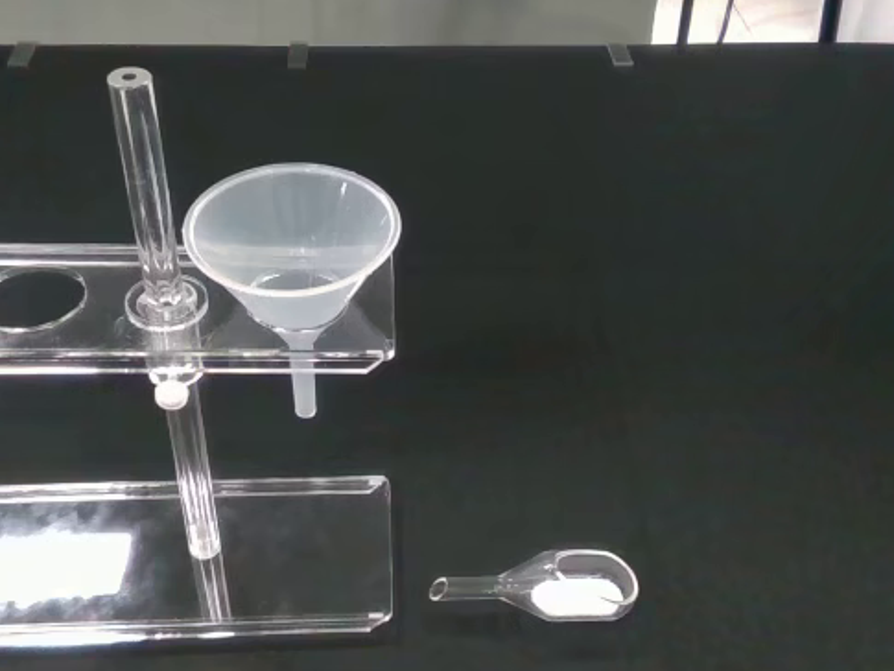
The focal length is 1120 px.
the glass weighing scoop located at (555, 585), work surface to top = 0.6 in.
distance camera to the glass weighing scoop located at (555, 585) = 22.8 in.
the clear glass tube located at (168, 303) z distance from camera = 18.7 in.
